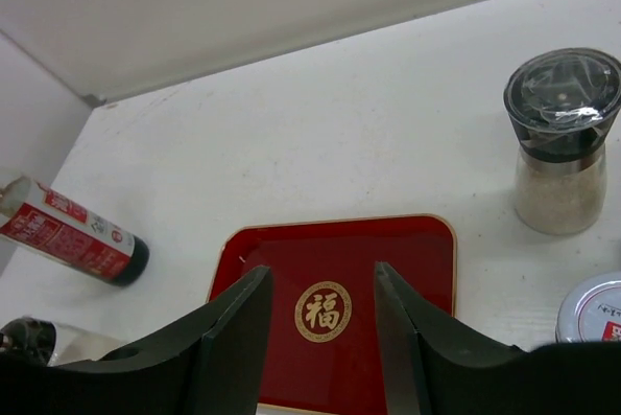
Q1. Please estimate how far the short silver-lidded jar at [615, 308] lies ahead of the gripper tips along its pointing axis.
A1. Estimated 12 mm.

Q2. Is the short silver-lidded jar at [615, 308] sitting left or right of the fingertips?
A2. From what I can see, right.

